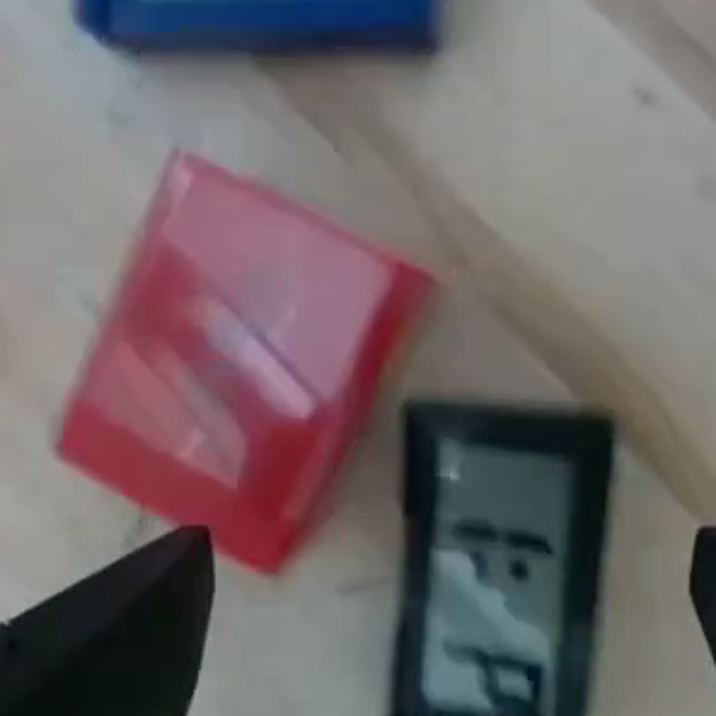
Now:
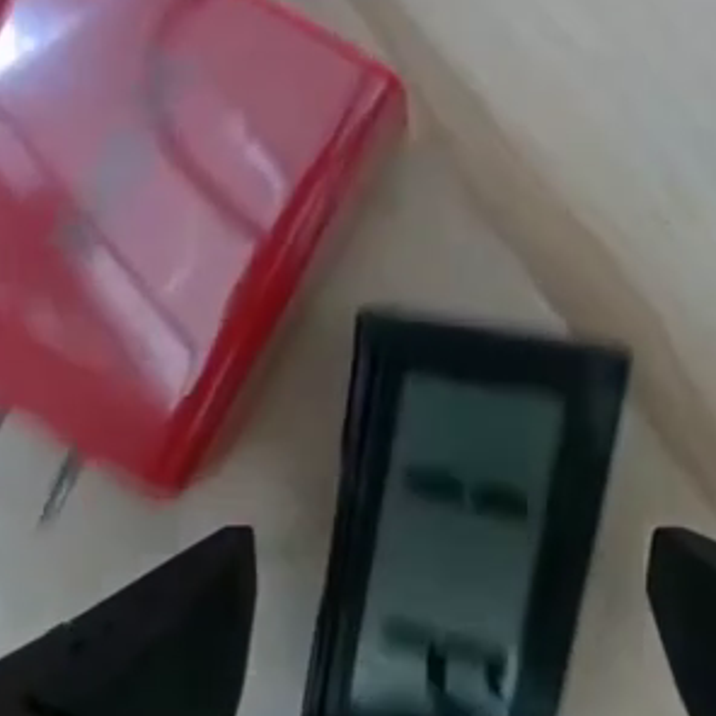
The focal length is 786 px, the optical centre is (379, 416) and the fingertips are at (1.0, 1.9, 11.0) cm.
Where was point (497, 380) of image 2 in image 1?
[512, 450]
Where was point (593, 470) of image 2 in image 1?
[596, 514]
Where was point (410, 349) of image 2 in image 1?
[448, 431]
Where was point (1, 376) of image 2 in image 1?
[161, 496]
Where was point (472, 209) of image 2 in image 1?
[491, 320]
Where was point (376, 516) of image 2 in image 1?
[429, 560]
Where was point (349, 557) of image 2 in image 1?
[412, 594]
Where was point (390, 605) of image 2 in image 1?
[447, 629]
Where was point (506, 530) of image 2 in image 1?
[535, 566]
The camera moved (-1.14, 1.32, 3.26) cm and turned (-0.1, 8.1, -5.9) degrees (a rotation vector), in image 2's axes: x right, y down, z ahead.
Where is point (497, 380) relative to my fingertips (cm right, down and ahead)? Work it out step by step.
Match in image 1: (512, 450)
Lens distortion: small
With the camera's turn undone = (512, 450) rotated by (0.1, -8.1, 5.9) degrees = (396, 456)
Parallax in x = 396 - 497 = -101 px
Pixels from centre = 396 - 379 = 17 px
Depth = (focal length * move right - pixels from centre * move ahead) / parallax = (786 * (-1.14) - 17 * 3.26) / (-101) = (-896.04 - 55.42) / (-101) = -951.46 / (-101) = 9.4 cm
Right of the camera = (x - centre x) * depth / focal length = (497 - 379) * 9.4 / 786 = 1.4 cm
Down from the camera = (y - centre y) * depth / focal length = (380 - 416) * 9.4 / 786 = -0.4 cm
From the fingertips = (right, down, depth) - fingertips = (1.4, -0.4, 9.4) - (1.0, 1.9, 11.0) = (0.4, -2.3, -1.6) cm
Is that point where the fingertips would close? no
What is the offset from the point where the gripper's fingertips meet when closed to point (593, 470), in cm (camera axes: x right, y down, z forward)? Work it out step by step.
Match in image 1: (596, 514)
Lens distortion: small
With the camera's turn undone = (596, 514) rotated by (0.1, -8.1, 5.9) degrees = (470, 526)
Parallax in x = 470 - 593 = -123 px
Pixels from centre = 470 - 379 = 91 px
Depth = (focal length * move right - pixels from centre * move ahead) / parallax = (786 * (-1.14) - 91 * 3.26) / (-123) = (-896.04 - 296.66) / (-123) = -1192.7 / (-123) = 9.7 cm
Right of the camera = (x - centre x) * depth / focal length = (593 - 379) * 9.7 / 786 = 2.6 cm
Down from the camera = (y - centre y) * depth / focal length = (470 - 416) * 9.7 / 786 = 0.7 cm
From the fingertips = (right, down, depth) - fingertips = (2.6, 0.7, 9.7) - (1.0, 1.9, 11.0) = (1.6, -1.2, -1.3) cm
Is that point where the fingertips would close? maybe
